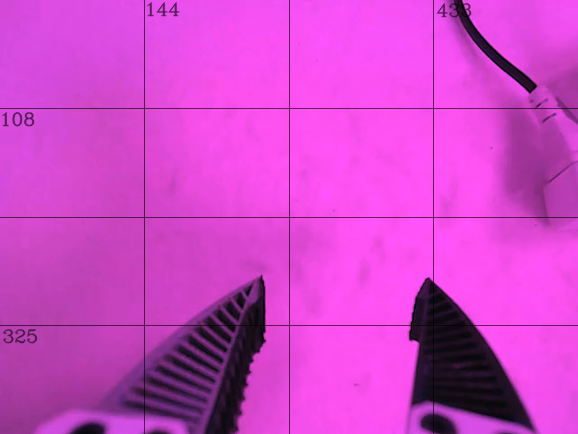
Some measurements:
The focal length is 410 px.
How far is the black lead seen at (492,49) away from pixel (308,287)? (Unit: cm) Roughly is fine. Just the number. 14
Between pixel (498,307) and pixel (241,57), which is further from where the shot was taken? pixel (241,57)
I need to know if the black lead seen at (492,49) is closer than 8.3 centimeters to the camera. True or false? false
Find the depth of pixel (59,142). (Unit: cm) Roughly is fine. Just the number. 20
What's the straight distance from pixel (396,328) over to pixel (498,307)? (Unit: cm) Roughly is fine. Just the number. 4
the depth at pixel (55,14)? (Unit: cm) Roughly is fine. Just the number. 22
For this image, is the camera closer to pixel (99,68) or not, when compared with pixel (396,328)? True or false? false
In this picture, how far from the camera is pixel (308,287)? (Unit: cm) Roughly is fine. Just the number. 18
